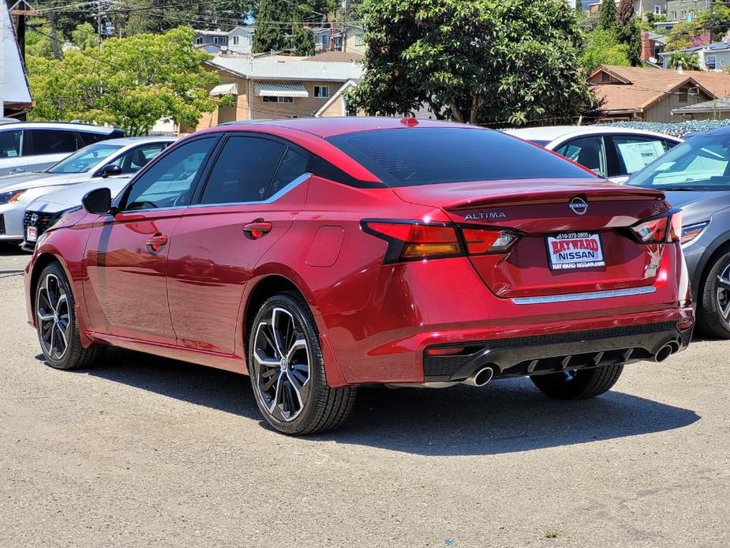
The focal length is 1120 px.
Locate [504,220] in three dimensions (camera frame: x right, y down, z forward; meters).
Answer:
(0.64, -0.25, 5.17)

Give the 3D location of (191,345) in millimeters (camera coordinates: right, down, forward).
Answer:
(-1000, 411, 6461)

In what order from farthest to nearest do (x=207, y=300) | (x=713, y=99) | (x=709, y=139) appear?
(x=713, y=99) > (x=709, y=139) > (x=207, y=300)

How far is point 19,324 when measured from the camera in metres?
10.0

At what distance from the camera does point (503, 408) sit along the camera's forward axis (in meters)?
6.44

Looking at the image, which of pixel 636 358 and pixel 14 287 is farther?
pixel 14 287

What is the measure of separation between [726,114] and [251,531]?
59.5 metres

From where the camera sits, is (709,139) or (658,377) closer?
(658,377)

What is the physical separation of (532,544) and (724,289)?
16.4ft

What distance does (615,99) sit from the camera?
6125cm

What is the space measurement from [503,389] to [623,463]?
1828 millimetres

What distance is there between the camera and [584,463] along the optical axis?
206 inches

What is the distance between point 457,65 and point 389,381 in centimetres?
3844

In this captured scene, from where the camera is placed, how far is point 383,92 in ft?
152

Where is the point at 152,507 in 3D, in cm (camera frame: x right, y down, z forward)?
(-89, 98, 470)

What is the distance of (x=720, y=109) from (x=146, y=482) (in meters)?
56.3

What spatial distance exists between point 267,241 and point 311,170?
0.43 m

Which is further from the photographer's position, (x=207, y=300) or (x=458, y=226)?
(x=207, y=300)

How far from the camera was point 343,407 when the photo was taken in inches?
222

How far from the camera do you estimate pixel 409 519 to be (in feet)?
14.7

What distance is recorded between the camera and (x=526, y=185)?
544 cm

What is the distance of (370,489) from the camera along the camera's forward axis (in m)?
4.89

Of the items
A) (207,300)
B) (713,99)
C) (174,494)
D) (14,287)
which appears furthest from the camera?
(713,99)
